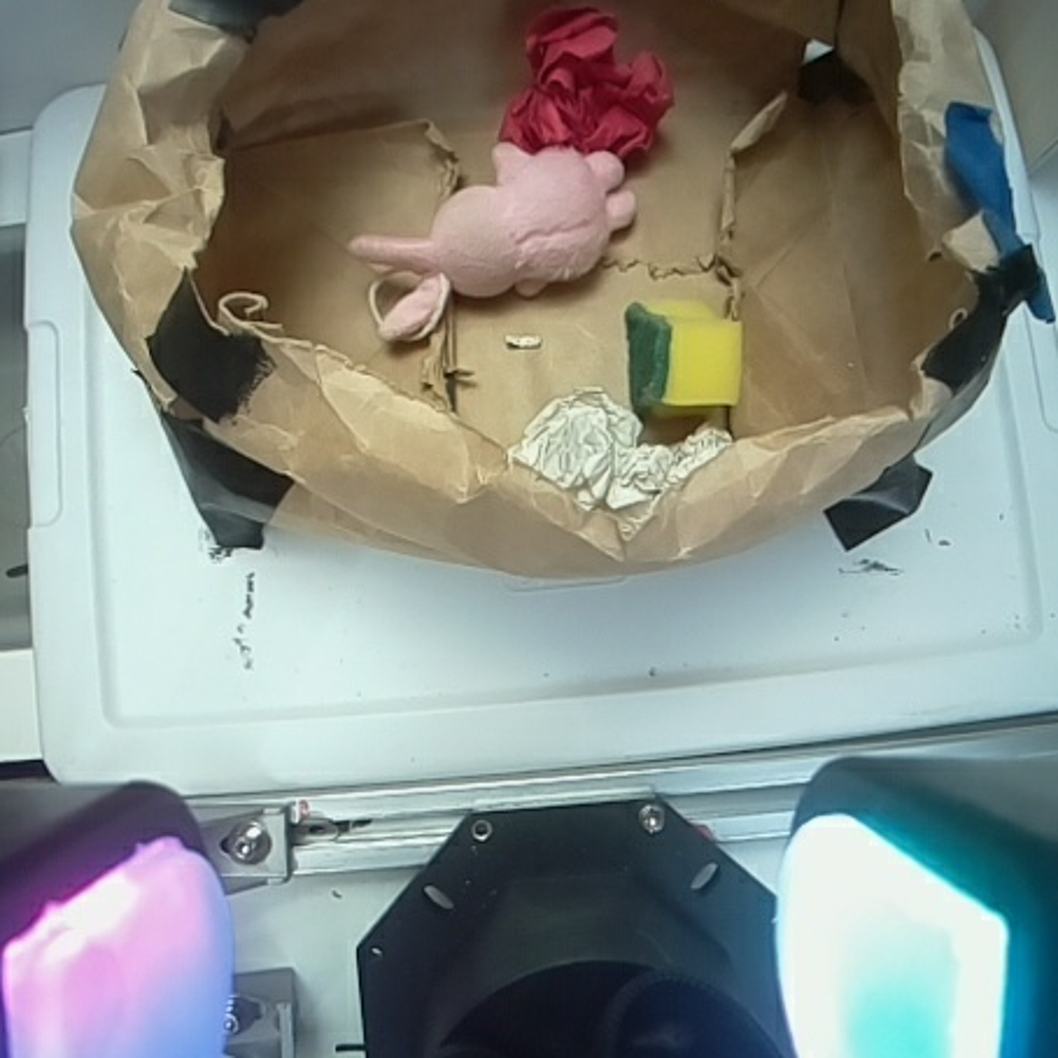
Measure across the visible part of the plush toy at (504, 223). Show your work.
Real size ≈ 9.2 cm
Edges: (388, 267), (621, 180)
Size in pixels = √((621 - 388)² + (267 - 180)²) = 249 px
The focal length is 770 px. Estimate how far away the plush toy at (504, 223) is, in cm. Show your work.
Distance = focal length · real size / size in pixels = 770 · 9.2 / 249 = 28.4 cm
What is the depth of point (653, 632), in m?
0.28
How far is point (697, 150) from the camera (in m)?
0.30
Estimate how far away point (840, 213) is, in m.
0.29
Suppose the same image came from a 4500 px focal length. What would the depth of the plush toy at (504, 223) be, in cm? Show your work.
Distance = focal length · real size / size in pixels = 4500 · 9.2 / 249 = 166.3 cm
